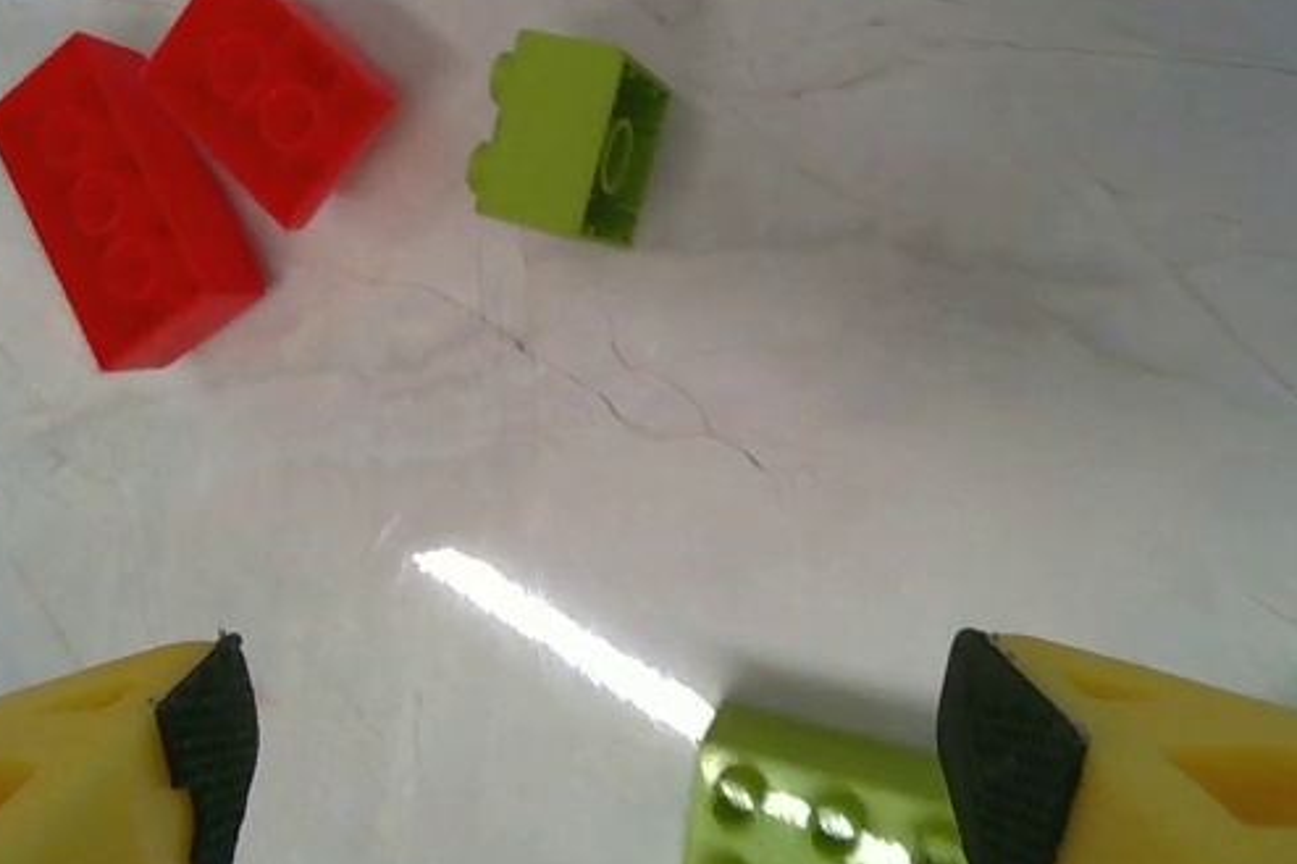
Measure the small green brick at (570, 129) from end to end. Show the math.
True size: about 3.2 cm
Endpoints: (544, 233), (593, 42)
Apparent size = sqrt((593 - 544)^2 + (233 - 42)^2) = 197 px
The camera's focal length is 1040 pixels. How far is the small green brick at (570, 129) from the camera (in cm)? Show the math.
Distance from the camera = focal length * true size / apparent size = 1040 * 3.2 / 197 = 16.9 cm
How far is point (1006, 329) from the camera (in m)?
0.175
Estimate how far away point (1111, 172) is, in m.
0.170
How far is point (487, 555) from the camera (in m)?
0.205
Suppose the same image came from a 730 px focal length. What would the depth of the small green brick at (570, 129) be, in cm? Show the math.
Distance from the camera = focal length * true size / apparent size = 730 * 3.2 / 197 = 11.9 cm
